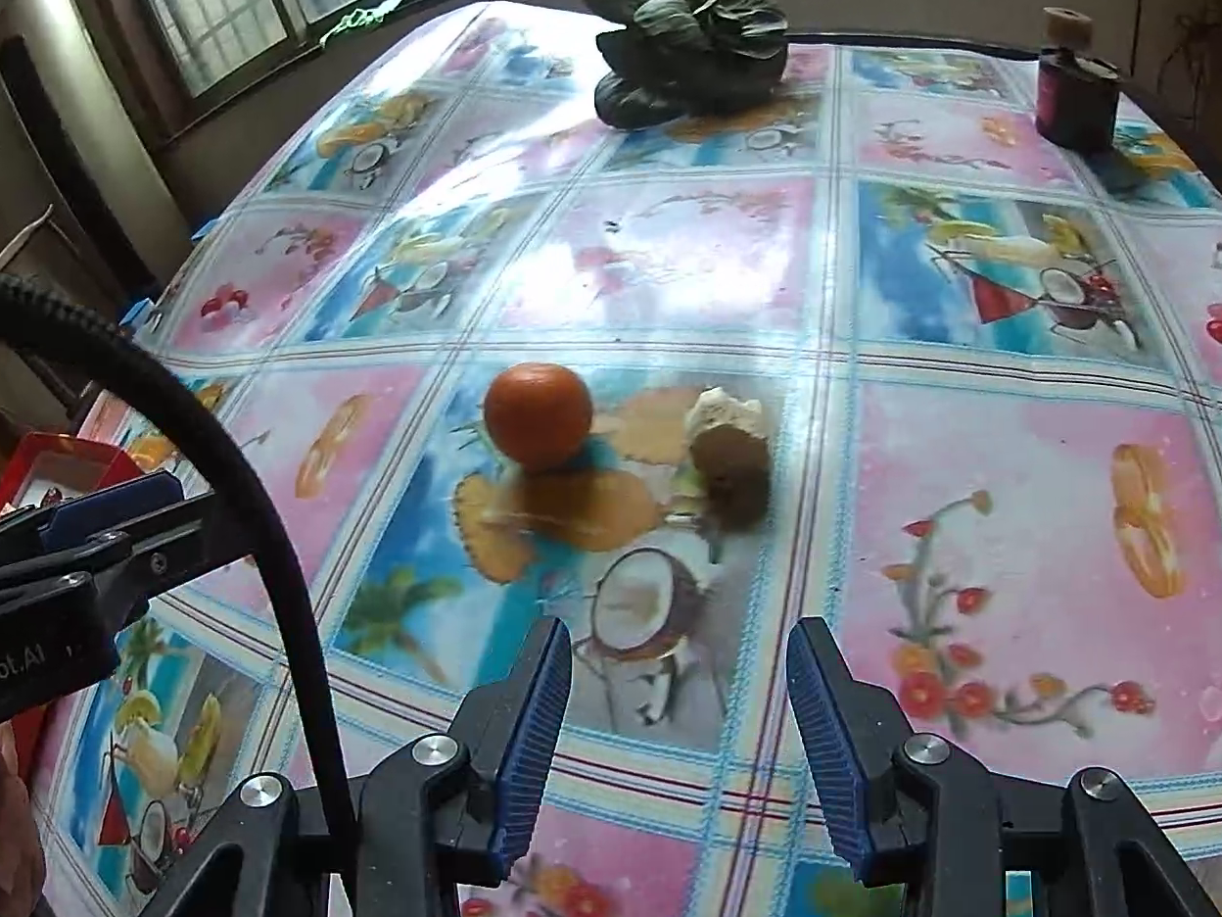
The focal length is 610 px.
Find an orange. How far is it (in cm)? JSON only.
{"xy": [538, 413], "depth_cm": 17.6}
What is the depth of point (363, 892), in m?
0.050
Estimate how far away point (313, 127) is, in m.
0.397
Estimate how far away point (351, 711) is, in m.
0.156
